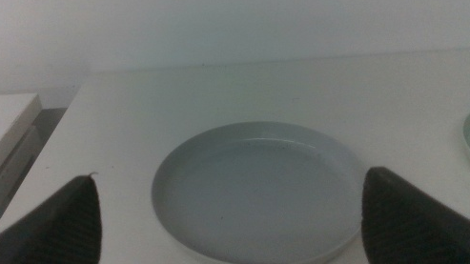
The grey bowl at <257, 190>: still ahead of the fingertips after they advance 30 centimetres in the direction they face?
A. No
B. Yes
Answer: A
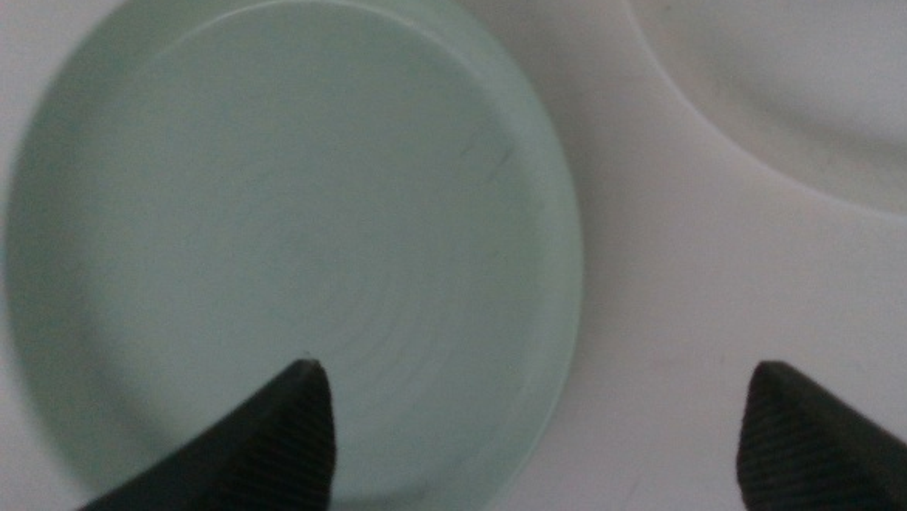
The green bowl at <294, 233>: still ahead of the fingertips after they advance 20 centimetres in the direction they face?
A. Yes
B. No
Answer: B
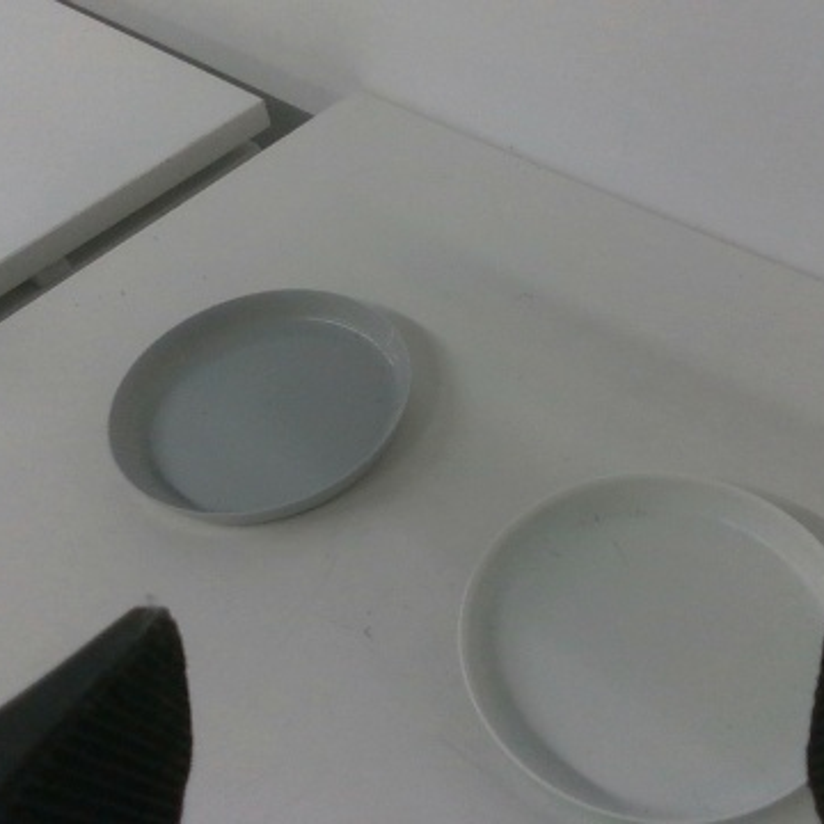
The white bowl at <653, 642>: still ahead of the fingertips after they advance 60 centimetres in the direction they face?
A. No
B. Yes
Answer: A
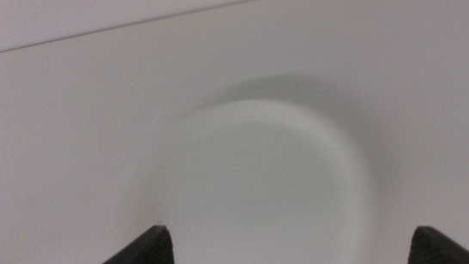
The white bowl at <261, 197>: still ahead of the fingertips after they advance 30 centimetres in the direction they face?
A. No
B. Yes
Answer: A
